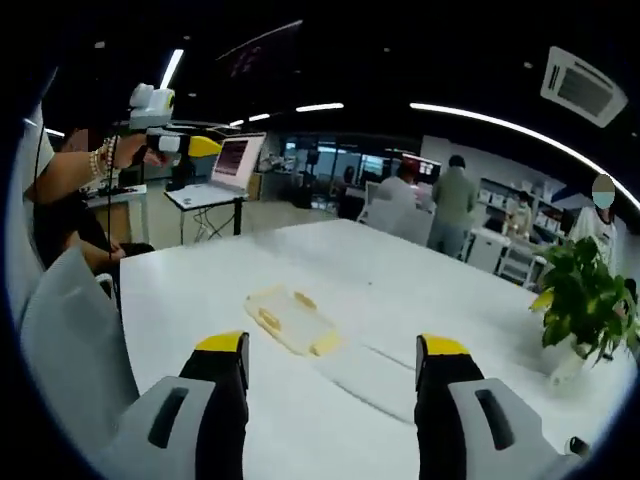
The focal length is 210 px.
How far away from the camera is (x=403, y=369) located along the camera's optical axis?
30.8cm

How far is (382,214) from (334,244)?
761 mm

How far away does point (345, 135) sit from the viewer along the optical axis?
513.6 centimetres

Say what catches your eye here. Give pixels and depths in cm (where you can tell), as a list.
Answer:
- plant [585, 305]
- white table [200, 290]: 41.0 cm
- clear plastic container [290, 318]

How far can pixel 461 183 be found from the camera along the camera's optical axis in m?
2.051

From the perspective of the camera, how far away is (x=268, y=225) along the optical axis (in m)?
3.560

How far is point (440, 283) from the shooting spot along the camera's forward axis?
0.663m

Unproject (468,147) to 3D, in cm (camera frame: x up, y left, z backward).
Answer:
(253.3, -370.2, -426.8)

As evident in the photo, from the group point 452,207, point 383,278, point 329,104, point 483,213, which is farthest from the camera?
point 329,104

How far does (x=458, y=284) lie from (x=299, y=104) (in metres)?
5.801

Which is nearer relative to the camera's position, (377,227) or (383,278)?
(383,278)

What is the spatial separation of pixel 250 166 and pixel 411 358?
0.780 m

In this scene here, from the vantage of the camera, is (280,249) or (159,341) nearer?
(159,341)

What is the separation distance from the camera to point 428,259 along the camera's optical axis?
0.885 m

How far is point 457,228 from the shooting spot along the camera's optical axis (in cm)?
220.2

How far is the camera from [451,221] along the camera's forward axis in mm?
2215

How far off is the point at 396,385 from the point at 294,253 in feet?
1.709

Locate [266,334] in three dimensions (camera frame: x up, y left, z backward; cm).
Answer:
(-16.4, 11.1, -34.5)
